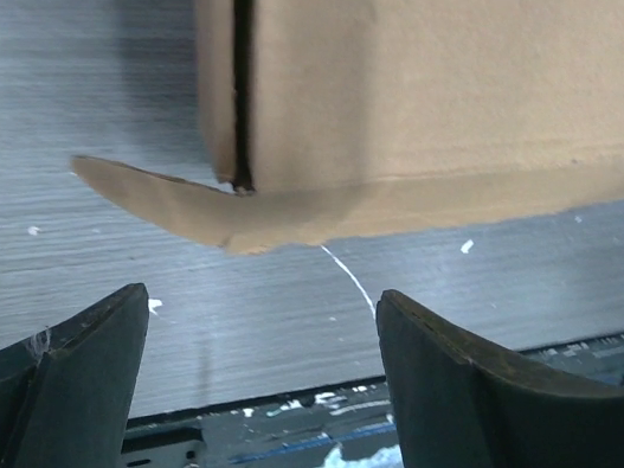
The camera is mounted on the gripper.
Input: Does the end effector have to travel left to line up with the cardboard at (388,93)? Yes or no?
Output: No
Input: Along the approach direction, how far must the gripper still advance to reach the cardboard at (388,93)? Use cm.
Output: 3.0
